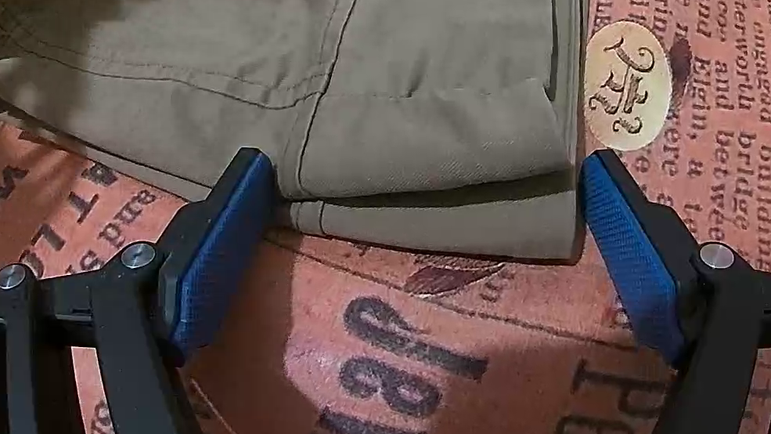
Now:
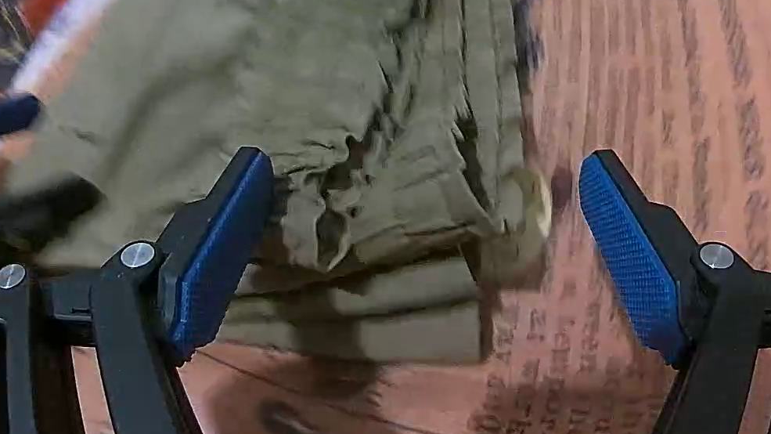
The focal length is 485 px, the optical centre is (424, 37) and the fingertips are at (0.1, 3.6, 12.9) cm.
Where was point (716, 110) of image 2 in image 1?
out of view
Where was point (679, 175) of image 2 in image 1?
out of view
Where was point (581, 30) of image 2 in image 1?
out of view
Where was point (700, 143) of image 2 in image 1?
out of view
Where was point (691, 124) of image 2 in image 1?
out of view
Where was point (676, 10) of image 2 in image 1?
out of view
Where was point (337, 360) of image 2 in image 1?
[434, 253]
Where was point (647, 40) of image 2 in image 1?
out of view
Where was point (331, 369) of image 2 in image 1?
[431, 260]
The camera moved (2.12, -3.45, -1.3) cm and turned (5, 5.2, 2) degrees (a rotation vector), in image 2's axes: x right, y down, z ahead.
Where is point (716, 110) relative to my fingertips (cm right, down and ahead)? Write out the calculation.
In image 1: out of view, so can't triangulate
Depth ≈ 17.2 cm
Right of the camera ≈ 12.1 cm
Down from the camera ≈ 3.0 cm
From the fingertips = (right, down, depth) - fingertips = (12.1, 3.0, 17.2) - (0.1, 3.6, 12.9) = (12.0, -0.6, 4.3) cm
Would the fingertips close on that exact spot? no
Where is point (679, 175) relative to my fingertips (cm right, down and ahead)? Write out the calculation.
In image 1: out of view, so can't triangulate
Depth ≈ 15.6 cm
Right of the camera ≈ 9.5 cm
Down from the camera ≈ 5.1 cm
From the fingertips = (right, down, depth) - fingertips = (9.5, 5.1, 15.6) - (0.1, 3.6, 12.9) = (9.4, 1.5, 2.7) cm
Would the fingertips close on that exact spot? no
